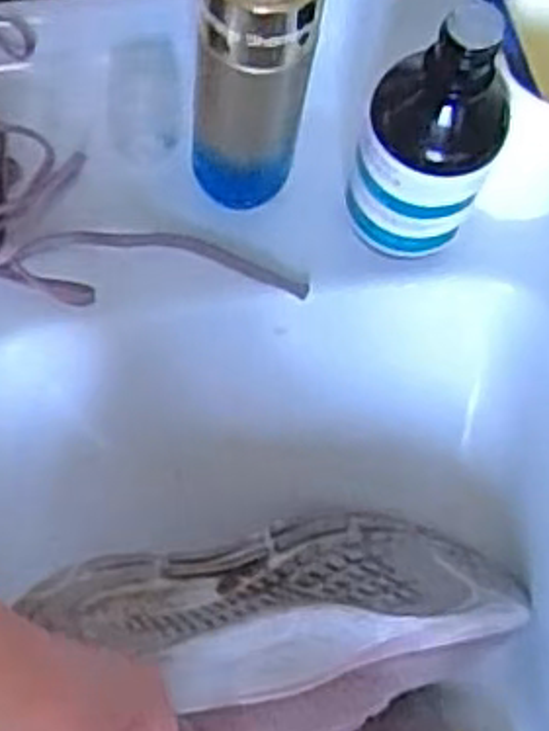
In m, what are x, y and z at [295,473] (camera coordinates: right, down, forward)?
(0.010, 0.055, 0.571)

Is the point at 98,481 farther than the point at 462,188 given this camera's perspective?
Yes

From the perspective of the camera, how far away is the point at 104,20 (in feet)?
1.786

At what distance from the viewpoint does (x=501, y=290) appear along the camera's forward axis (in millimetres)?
539

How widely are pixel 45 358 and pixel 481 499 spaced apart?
8.93 inches

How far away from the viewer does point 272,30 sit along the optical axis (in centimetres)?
41.8

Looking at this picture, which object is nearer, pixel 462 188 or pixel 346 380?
pixel 462 188

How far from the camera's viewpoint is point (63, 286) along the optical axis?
514 mm

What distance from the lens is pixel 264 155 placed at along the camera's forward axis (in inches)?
20.27

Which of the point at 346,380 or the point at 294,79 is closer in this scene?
the point at 294,79

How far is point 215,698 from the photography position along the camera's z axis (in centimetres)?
47.0

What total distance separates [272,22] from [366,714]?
30.0 centimetres

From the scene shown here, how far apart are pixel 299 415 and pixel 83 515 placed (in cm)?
11.7

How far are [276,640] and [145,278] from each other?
17.4cm

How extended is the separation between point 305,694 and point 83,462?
0.152 metres

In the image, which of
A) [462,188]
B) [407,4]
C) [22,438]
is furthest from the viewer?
[407,4]

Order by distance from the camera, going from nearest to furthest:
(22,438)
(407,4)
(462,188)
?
(462,188), (22,438), (407,4)

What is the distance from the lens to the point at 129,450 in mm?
547

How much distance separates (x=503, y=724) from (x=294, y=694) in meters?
0.132

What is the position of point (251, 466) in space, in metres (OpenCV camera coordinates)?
(-0.012, 0.051, 0.567)

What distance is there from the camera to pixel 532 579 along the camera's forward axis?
56.3cm

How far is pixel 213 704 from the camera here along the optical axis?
0.470m

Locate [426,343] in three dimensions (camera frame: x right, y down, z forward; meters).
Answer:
(0.073, -0.011, 0.551)
